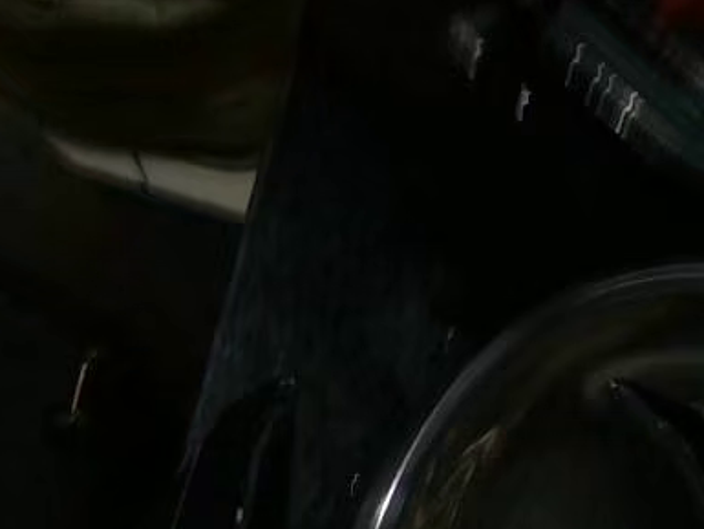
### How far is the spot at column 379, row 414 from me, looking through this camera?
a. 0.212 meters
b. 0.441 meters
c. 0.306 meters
a

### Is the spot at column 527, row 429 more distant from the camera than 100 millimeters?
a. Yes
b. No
a

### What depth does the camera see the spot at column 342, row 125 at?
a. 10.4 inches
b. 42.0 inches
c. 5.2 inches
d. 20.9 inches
a

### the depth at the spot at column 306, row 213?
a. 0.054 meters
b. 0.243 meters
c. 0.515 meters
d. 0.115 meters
b

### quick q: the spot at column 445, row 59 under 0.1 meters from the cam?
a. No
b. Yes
a

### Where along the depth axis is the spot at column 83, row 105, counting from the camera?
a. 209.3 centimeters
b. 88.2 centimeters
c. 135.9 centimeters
b

